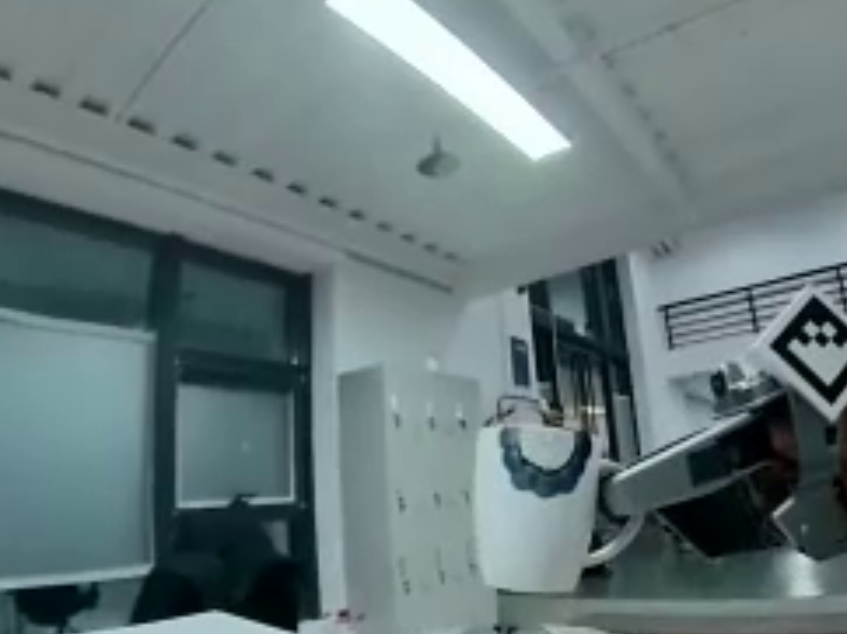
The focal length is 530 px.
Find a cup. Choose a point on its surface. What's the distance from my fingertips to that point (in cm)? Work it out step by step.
Where the fingertips would meet: at (537, 615), depth: about 11.0 cm
Cup: at (540, 502), depth: about 28.9 cm
Ahead = object depth - fingertip depth = 28.9 - 11.0 = 17.9 cm
Right of the fingertips: about 1.4 cm
Down from the fingertips: about 2.0 cm
Straight-line distance = sqrt(ahead^2 + right^2 + down^2) = sqrt(17.9^2 + 1.4^2 + 2.0^2) = 18.1 cm
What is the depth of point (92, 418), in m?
2.256
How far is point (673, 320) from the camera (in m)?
6.806
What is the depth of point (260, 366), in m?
3.034
